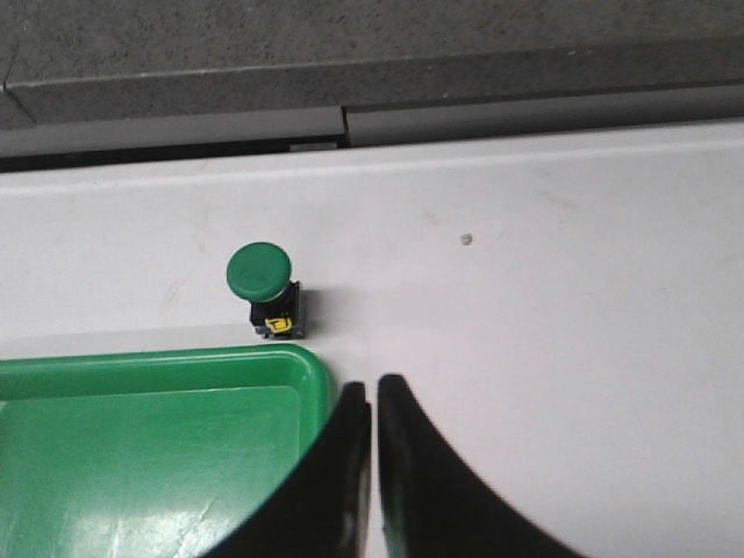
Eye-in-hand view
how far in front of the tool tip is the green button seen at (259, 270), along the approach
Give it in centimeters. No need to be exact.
21 centimeters

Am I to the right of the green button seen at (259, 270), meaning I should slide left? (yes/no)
yes

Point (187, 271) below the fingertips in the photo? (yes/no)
no

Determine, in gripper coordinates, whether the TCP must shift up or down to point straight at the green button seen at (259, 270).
down

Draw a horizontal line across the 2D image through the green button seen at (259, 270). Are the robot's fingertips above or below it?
below

